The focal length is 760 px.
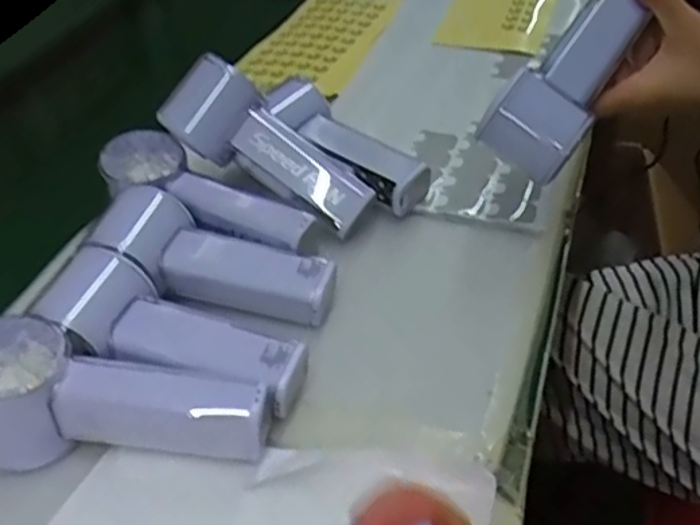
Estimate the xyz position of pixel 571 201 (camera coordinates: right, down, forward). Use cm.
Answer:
(16.3, -4.5, 55.7)

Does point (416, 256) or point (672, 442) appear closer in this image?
point (416, 256)

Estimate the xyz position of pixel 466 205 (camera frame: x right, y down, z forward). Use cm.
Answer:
(8.3, -4.1, 54.2)

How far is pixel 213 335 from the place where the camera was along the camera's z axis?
0.421 m

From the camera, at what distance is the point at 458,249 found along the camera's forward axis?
1.675 feet

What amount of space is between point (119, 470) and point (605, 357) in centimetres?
43.4

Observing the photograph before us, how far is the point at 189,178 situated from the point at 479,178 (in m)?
0.211

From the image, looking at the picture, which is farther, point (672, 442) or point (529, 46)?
point (529, 46)

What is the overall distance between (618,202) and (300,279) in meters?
0.852

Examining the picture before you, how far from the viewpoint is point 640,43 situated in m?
0.492

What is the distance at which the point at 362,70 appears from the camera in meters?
0.687

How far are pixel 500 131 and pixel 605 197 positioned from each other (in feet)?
2.531

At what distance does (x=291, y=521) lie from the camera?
14.35 inches

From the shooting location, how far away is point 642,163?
117.6 centimetres

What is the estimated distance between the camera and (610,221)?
4.006 ft

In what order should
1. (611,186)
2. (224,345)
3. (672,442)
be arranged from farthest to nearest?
(611,186), (672,442), (224,345)

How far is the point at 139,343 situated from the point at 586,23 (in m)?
0.329

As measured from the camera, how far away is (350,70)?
0.695 metres

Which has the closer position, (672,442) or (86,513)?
(86,513)

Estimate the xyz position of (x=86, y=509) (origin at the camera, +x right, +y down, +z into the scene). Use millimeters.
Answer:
(-127, 119, 373)

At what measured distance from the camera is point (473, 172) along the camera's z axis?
57.0 cm

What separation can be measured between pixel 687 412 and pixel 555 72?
33.5 centimetres

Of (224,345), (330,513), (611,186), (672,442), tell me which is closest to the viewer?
(330,513)
